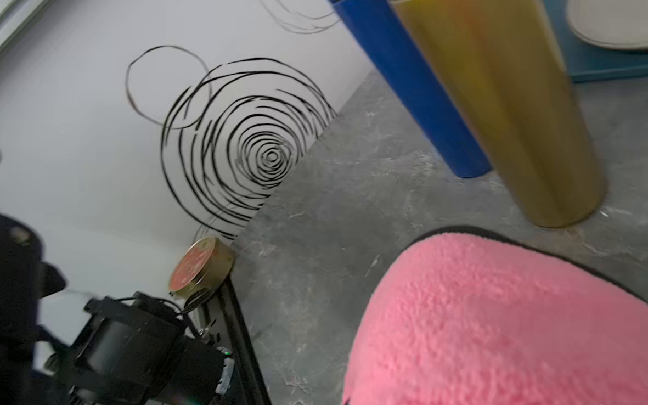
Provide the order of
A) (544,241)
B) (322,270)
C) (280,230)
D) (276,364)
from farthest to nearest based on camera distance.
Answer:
(280,230) > (322,270) > (276,364) > (544,241)

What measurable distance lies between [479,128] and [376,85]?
426 mm

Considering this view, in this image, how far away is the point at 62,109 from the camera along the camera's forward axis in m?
0.596

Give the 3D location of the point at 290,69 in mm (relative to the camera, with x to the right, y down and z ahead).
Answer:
(-55, -225, 689)

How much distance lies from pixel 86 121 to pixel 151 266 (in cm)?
23.9

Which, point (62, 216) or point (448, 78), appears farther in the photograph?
point (62, 216)

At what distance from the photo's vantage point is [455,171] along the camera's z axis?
34.8cm

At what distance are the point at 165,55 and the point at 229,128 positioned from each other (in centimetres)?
13.6

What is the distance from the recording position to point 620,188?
23.0 centimetres

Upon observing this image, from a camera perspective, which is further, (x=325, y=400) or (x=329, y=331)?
(x=329, y=331)

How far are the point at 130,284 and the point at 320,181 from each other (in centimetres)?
38.3

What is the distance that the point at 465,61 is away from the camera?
0.599 feet

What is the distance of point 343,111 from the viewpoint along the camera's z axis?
2.137ft

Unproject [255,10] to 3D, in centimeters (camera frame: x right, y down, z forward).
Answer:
(-10.8, -29.9, 64.5)

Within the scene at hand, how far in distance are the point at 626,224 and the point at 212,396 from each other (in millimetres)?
412

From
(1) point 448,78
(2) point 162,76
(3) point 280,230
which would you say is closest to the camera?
(1) point 448,78

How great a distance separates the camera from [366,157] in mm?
509

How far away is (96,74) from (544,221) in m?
0.626

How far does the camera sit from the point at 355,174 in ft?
1.656

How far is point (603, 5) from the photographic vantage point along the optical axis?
314 mm

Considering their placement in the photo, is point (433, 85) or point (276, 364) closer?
point (433, 85)

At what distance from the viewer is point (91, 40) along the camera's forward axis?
1.921 ft

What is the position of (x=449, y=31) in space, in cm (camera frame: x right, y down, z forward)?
(6.2, -7.8, 17.3)
